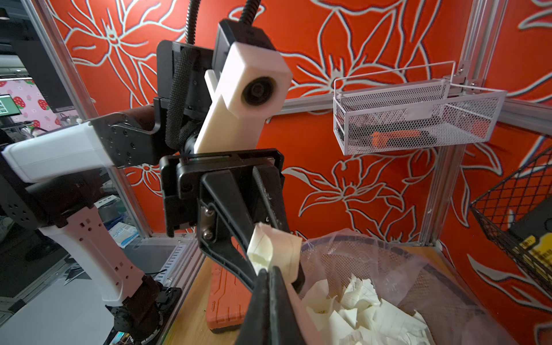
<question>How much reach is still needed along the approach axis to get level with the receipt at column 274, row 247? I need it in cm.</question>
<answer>1.0 cm</answer>
